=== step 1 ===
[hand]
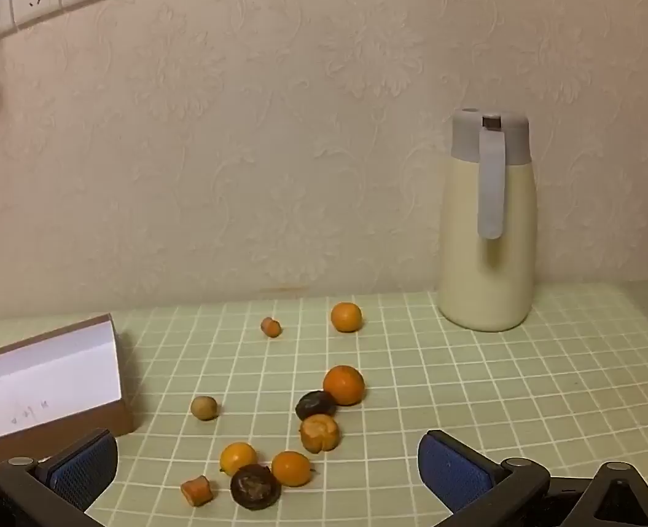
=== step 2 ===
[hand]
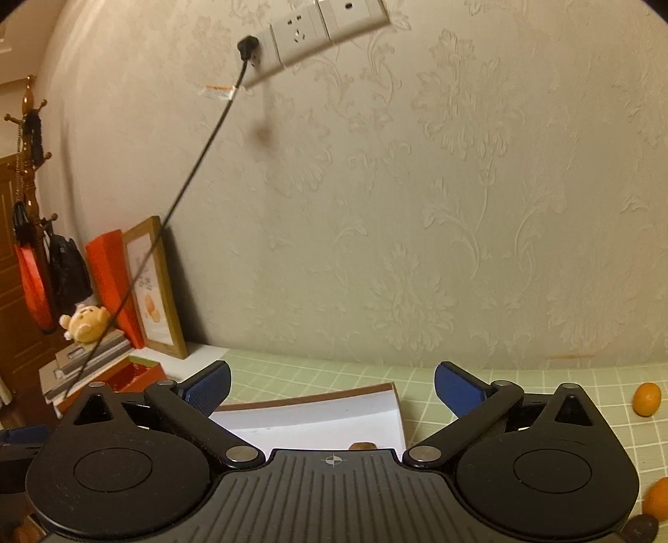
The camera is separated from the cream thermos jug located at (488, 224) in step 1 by 46.6cm.
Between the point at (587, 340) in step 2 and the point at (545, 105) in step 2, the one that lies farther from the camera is the point at (587, 340) in step 2.
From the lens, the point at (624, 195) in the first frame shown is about 62.8cm away.
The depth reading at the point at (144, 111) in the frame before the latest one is 58.7cm.
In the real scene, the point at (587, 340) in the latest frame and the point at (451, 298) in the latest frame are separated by 21.0cm, point to point.
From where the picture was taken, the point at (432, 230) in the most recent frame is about 38.2cm away.
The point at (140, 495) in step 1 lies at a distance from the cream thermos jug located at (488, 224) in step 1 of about 43.6cm.
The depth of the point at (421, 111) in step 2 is 32.7cm.
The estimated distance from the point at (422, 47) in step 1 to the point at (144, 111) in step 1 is 38.6cm.
